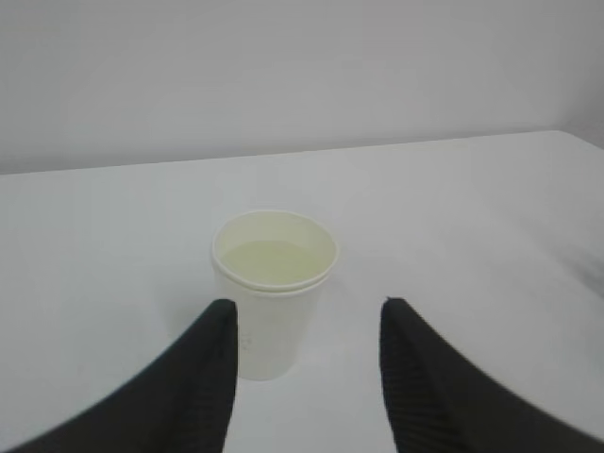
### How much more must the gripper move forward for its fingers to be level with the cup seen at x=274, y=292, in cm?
Close to 10.4 cm.

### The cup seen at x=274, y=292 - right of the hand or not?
nope

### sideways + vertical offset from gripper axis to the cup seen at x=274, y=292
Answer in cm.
It's 1.7 cm to the left and 5.0 cm down in the gripper's frame.

